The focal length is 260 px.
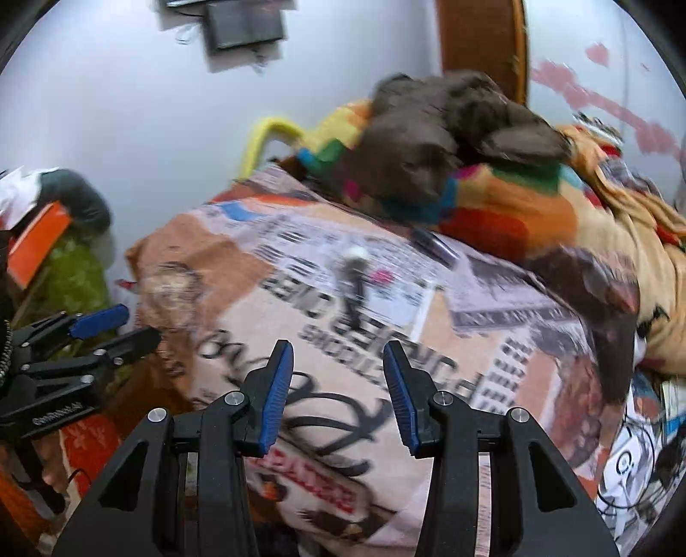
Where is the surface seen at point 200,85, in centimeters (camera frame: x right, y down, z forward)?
(-61.2, -90.4, 83.0)

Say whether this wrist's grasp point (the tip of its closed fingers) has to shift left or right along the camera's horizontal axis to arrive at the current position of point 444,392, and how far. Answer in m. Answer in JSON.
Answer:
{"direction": "right", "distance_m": 0.036}

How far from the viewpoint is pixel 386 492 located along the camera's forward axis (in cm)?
18.5

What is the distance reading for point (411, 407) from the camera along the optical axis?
76 mm

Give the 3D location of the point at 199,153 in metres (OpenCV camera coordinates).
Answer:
(-0.640, -0.617, 1.021)

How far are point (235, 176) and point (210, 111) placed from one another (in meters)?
0.385

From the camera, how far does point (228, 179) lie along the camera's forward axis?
120.7 centimetres

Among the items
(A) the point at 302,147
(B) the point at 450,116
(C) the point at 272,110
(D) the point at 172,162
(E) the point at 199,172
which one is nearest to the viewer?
(B) the point at 450,116

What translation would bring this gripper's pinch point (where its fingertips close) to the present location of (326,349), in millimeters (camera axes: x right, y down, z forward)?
(-12, 40, 174)

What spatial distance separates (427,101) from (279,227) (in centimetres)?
38.3

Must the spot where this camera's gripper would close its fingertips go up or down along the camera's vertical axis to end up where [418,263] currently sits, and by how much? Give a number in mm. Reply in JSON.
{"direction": "up", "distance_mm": 66}

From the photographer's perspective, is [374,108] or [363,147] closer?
[363,147]

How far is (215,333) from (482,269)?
0.400 meters

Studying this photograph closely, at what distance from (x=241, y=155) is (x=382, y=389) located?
1.320 m

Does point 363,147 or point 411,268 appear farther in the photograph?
point 363,147

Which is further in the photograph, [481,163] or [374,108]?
[374,108]

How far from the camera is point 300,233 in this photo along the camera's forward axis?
1.546 ft

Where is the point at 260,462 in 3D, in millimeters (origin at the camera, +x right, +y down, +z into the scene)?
(-96, 230, 273)

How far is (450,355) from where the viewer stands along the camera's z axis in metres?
0.270

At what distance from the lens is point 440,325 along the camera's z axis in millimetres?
299

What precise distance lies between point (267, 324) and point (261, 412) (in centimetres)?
27.4

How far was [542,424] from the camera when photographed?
188mm

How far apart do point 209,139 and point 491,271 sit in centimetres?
126.3

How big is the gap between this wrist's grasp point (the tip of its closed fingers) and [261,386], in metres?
0.051

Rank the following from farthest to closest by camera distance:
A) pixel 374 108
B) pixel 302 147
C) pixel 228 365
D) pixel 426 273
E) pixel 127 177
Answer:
pixel 127 177, pixel 302 147, pixel 374 108, pixel 426 273, pixel 228 365

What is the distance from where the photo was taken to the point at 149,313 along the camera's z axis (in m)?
0.379

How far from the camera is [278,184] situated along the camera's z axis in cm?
71.2
